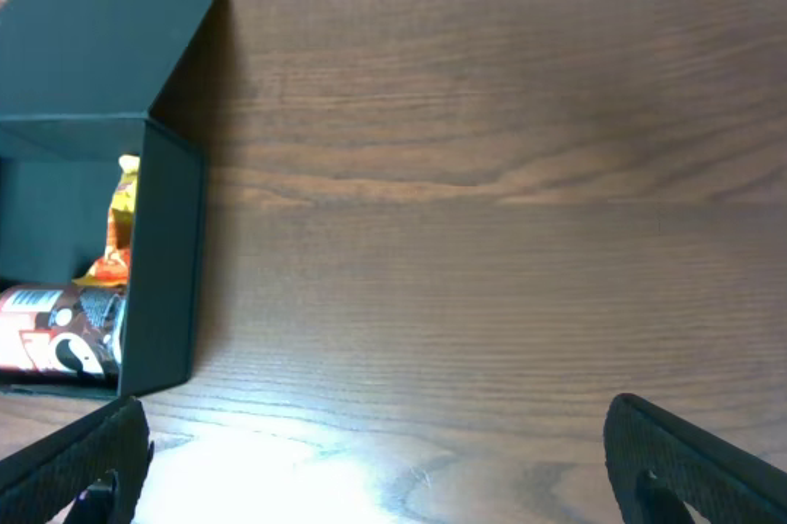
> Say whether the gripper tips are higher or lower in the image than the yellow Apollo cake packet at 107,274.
In the image, the gripper tips appear lower than the yellow Apollo cake packet at 107,274.
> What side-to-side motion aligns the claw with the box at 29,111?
Roughly 0.231 metres left for the box at 29,111.
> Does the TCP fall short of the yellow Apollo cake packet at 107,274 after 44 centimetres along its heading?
no
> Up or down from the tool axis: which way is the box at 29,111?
In gripper coordinates, pointing straight at the box at 29,111 requires the gripper to move up.
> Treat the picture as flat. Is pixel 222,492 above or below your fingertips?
Pixel 222,492 appears below the fingertips in the picture.
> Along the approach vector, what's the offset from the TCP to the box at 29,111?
Approx. 0.255 metres.
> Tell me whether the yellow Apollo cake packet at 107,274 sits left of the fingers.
yes
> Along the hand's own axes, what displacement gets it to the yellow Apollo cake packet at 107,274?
Move the gripper 0.185 metres left, 0.074 metres down and 0.221 metres forward.
